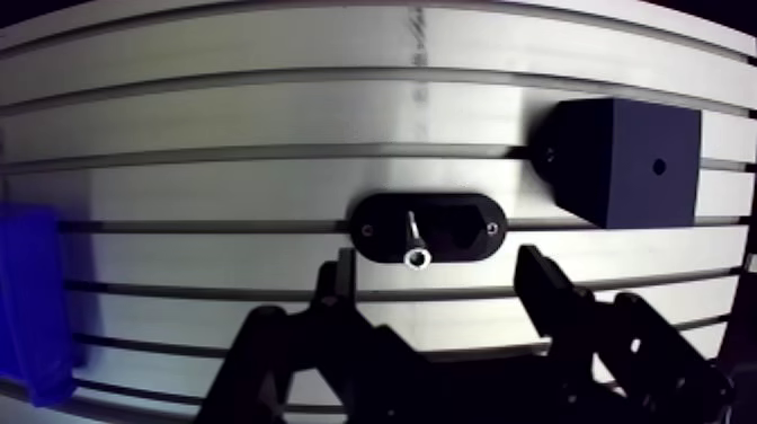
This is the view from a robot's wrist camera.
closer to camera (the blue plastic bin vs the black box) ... the black box
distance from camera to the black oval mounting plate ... 27.1 centimeters
